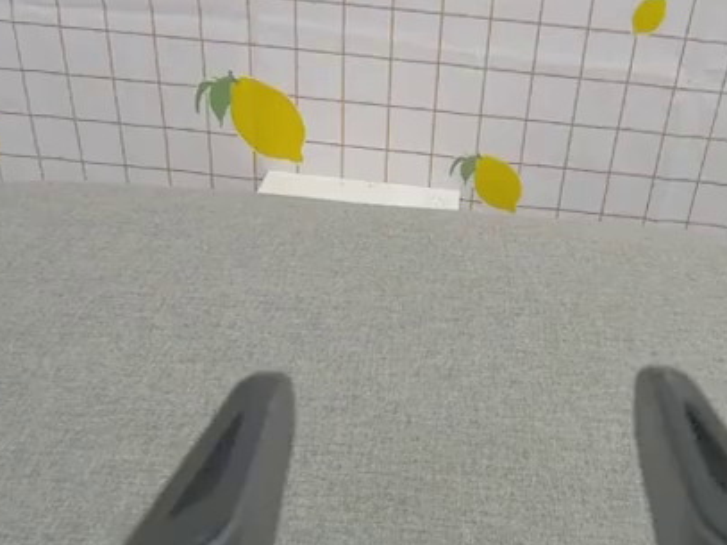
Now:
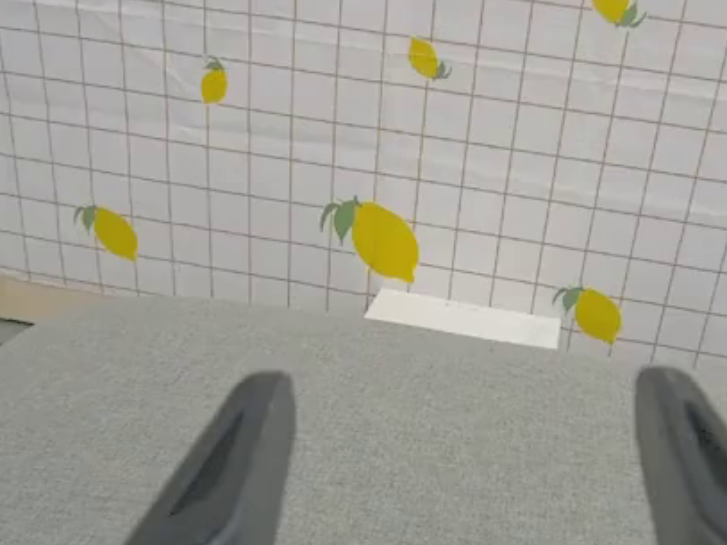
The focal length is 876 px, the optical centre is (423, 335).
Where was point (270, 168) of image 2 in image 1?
[133, 46]
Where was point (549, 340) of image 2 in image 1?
[449, 212]
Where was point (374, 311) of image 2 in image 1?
[262, 196]
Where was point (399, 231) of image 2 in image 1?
[281, 107]
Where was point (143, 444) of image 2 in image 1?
out of view
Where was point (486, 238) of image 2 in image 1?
[375, 109]
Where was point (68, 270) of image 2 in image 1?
out of view
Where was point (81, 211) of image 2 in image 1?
out of view
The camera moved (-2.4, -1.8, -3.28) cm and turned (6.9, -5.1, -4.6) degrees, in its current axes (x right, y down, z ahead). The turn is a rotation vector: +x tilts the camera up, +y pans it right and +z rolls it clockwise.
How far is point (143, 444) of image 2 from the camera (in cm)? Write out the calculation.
Match in image 1: out of view, so can't triangulate
Depth: about 39.2 cm
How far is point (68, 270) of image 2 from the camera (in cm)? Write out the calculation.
Match in image 1: out of view, so can't triangulate
Depth: about 111.9 cm
